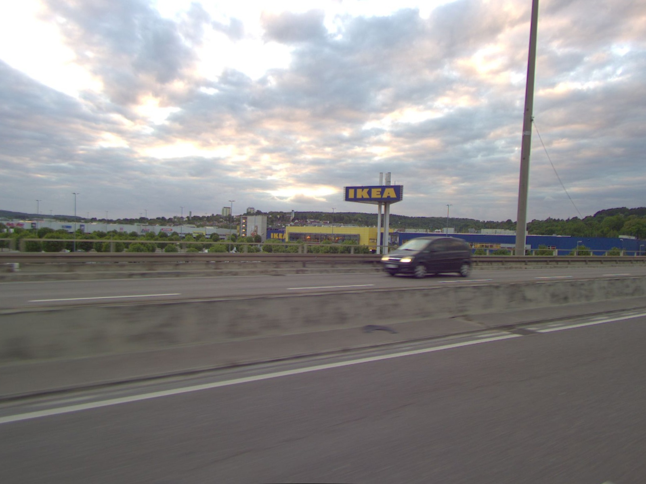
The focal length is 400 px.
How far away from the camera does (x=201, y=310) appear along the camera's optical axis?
5242 mm

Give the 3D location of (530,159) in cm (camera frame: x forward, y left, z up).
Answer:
(3365, -1720, 657)

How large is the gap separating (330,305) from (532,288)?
5.56 meters

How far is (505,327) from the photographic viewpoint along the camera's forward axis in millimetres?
7450

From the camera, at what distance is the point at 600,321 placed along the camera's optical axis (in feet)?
27.2

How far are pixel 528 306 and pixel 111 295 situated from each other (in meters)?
9.43

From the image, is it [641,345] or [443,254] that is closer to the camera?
[641,345]

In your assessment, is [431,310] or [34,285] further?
[34,285]

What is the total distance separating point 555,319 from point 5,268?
47.7 feet

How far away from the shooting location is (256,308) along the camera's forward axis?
566 cm

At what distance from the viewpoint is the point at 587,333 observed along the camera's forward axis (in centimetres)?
710

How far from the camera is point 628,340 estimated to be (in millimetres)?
6639

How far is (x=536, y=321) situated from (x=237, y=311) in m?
5.97

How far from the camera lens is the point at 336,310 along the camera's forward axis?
638 centimetres

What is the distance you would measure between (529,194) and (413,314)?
31.8 m

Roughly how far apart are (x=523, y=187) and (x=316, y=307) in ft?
109

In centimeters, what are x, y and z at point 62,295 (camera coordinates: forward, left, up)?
(866, 580, -114)

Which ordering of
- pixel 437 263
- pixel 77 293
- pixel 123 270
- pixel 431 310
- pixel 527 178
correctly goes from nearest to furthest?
pixel 431 310
pixel 77 293
pixel 123 270
pixel 437 263
pixel 527 178

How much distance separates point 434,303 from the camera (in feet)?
24.9

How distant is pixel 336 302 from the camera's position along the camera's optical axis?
635cm

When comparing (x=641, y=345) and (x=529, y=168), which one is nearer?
(x=641, y=345)

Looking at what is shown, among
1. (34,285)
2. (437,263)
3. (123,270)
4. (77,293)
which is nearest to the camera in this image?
(77,293)

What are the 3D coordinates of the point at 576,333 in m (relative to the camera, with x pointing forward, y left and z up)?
(7.07, -4.41, -1.54)
